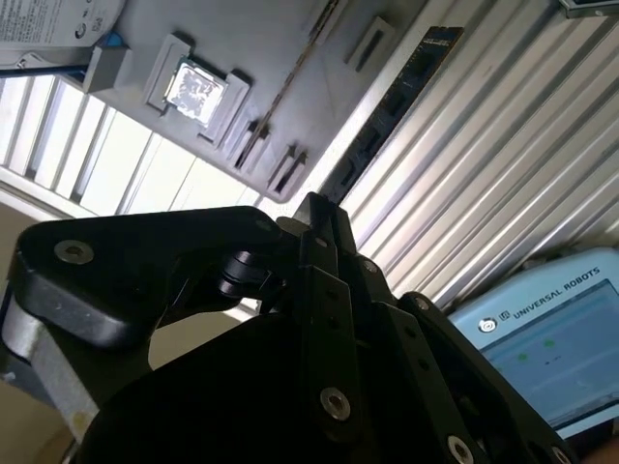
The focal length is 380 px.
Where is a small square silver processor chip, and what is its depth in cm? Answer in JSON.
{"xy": [196, 91], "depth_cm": 27.5}
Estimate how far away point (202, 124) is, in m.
0.289
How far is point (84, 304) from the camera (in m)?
0.064
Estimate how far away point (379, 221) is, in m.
0.346
